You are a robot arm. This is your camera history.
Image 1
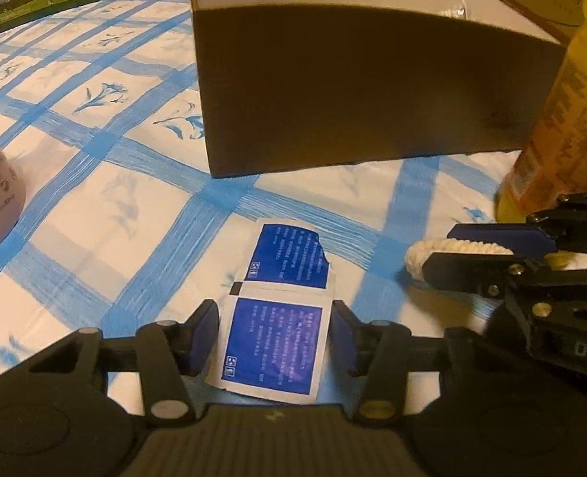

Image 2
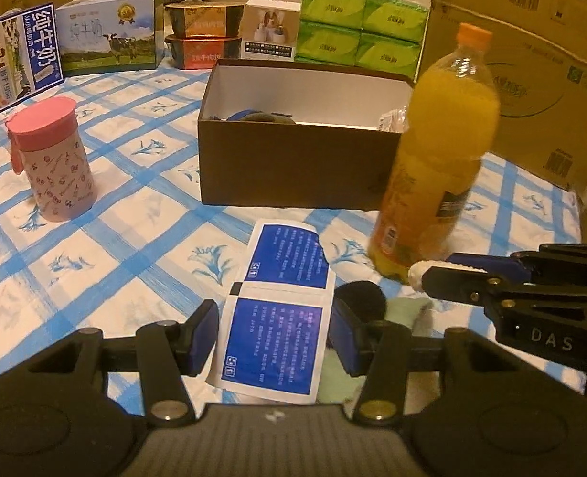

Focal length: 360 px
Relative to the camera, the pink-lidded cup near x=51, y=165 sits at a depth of 34 cm.
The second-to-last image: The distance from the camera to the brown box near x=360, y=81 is 19 cm.
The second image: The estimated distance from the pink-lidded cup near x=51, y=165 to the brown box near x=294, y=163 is 29 cm.
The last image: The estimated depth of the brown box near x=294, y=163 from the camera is 41 cm.
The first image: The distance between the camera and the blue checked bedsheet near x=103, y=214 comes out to 21 cm.
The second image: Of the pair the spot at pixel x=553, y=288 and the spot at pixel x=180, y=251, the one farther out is the spot at pixel x=180, y=251.
